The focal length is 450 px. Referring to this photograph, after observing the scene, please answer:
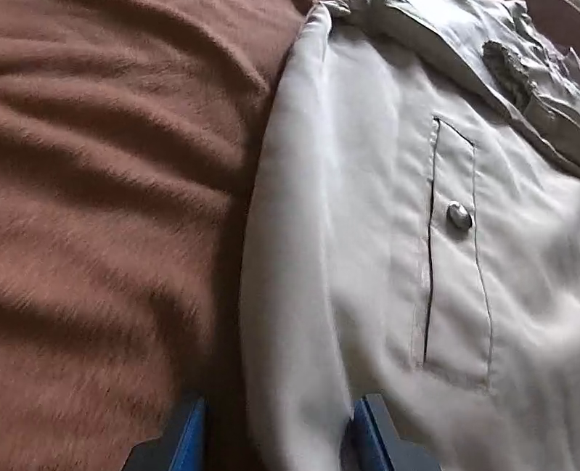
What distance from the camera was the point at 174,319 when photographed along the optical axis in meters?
0.12

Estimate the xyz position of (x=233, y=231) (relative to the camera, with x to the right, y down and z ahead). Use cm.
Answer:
(-1.9, -0.2, 14.8)

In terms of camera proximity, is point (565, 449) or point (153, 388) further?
point (565, 449)

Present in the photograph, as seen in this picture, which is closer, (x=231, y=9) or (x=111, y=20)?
(x=111, y=20)

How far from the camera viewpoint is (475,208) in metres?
0.20

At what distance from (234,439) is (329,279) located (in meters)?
0.06

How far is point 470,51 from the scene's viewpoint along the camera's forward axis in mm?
360

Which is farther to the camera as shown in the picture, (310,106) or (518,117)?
(518,117)

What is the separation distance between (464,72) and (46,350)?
30.2 centimetres

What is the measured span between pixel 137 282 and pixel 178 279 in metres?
0.01

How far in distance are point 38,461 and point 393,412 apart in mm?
99

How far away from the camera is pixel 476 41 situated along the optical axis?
38.0 centimetres

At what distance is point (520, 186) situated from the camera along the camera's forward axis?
0.783 feet

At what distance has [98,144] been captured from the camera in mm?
144

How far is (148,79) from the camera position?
0.17m

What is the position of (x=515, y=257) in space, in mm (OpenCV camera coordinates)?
(106, 8, 190)

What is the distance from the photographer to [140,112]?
159 mm
